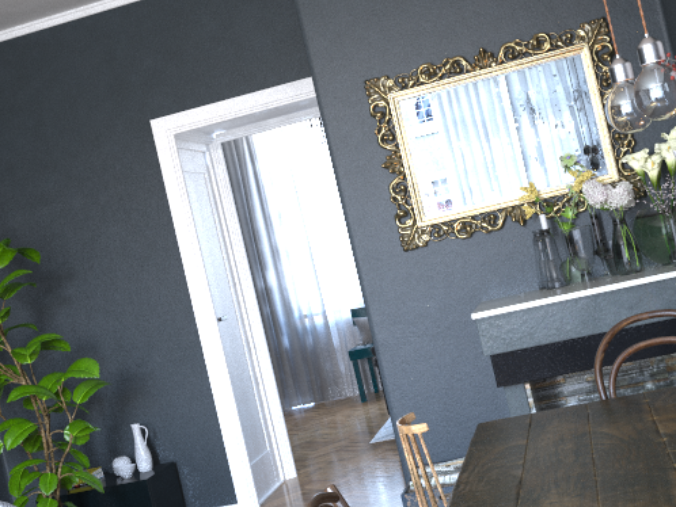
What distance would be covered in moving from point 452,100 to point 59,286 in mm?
2770

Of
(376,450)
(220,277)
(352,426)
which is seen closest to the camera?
(220,277)

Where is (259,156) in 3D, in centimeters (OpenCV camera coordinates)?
(-74, -91, 1130)

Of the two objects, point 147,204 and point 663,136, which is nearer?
point 663,136

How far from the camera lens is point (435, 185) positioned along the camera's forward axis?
17.3ft

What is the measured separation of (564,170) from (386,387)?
1.22m

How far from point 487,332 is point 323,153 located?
6643 mm

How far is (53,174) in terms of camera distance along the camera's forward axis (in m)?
6.82

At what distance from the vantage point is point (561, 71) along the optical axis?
16.9 feet

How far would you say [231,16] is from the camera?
659 centimetres

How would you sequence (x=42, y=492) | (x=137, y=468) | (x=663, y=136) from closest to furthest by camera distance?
(x=663, y=136)
(x=42, y=492)
(x=137, y=468)

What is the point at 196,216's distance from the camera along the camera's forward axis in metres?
7.05

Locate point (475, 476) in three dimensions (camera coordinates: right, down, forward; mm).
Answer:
(323, 527, 2862)

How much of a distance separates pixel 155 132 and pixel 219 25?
69cm

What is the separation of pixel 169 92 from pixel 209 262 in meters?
1.06

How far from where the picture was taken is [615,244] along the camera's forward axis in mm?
4858

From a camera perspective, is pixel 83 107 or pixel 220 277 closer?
pixel 83 107

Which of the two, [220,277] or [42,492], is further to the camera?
[220,277]

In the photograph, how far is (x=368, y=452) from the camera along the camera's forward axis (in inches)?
312

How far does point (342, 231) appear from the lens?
36.6 ft

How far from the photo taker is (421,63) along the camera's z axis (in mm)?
5278

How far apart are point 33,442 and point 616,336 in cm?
290

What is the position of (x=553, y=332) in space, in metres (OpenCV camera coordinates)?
(0.81, 0.30, 4.63)
